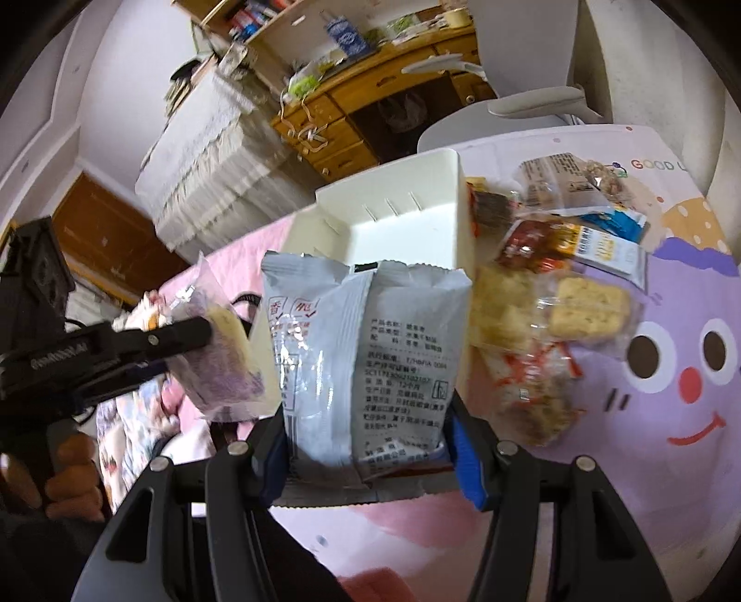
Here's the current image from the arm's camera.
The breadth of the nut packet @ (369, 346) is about 6.3cm.
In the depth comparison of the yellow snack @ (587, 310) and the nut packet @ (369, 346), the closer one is the nut packet.
